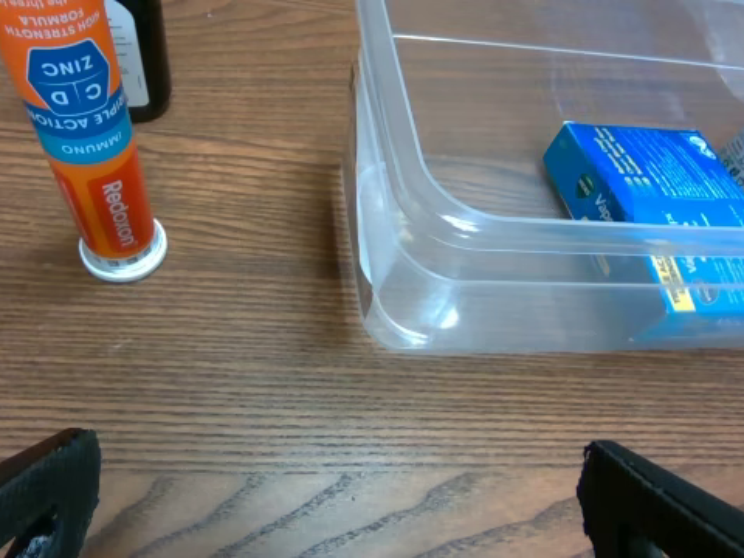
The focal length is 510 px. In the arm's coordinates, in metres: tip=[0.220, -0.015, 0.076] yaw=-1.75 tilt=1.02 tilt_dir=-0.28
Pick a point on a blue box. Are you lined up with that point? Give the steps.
Blue box: at (637, 175)
Spot straight below the gripper: (291, 517)
Offset right in the picture ≈ 0.151 m
Offset up in the picture ≈ 0.147 m
Picture right, in the arm's axes = (cos(yaw), sin(yaw)) = (cos(-1.75), sin(-1.75)) = (-0.178, -0.984)
Picture up, in the arm's axes = (-sin(yaw), cos(yaw)) = (0.984, -0.178)
Move = offset right · picture right + offset up · picture up = 0.151 · (-0.178, -0.984) + 0.147 · (0.984, -0.178) = (0.118, -0.175) m
Goal = tip + move = (0.220, -0.015) + (0.118, -0.175) = (0.338, -0.190) m
Distance to move = √(0.118² + (-0.175)²) = 0.211 m
Lined up (within 0.02 m)? 0.211 ≥ 0.02, so no
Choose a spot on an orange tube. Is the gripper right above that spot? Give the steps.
Orange tube: at (51, 36)
Spot straight below the gripper: (291, 517)
Offset right in the picture ≈ -0.072 m
Offset up in the picture ≈ 0.089 m
Picture right, in the arm's axes = (cos(yaw), sin(yaw)) = (cos(-1.75), sin(-1.75)) = (-0.178, -0.984)
Picture up, in the arm's axes = (-sin(yaw), cos(yaw)) = (0.984, -0.178)
Move = offset right · picture right + offset up · picture up = -0.072 · (-0.178, -0.984) + 0.089 · (0.984, -0.178) = (0.100, 0.055) m
Goal = tip + move = (0.220, -0.015) + (0.100, 0.055) = (0.320, 0.040) m
Distance to move = √(0.100² + 0.055²) = 0.114 m
Lined up (within 0.02 m)? 0.114 ≥ 0.02, so no
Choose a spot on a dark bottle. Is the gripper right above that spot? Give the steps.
Dark bottle: at (152, 92)
Spot straight below the gripper: (291, 517)
Offset right in the picture ≈ -0.079 m
Offset up in the picture ≈ 0.180 m
Picture right, in the arm's axes = (cos(yaw), sin(yaw)) = (cos(-1.75), sin(-1.75)) = (-0.178, -0.984)
Picture up, in the arm's axes = (-sin(yaw), cos(yaw)) = (0.984, -0.178)
Move = offset right · picture right + offset up · picture up = -0.079 · (-0.178, -0.984) + 0.180 · (0.984, -0.178) = (0.191, 0.046) m
Goal = tip + move = (0.220, -0.015) + (0.191, 0.046) = (0.411, 0.031) m
Distance to move = √(0.191² + 0.046²) = 0.196 m
Lined up (within 0.02 m)? 0.196 ≥ 0.02, so no
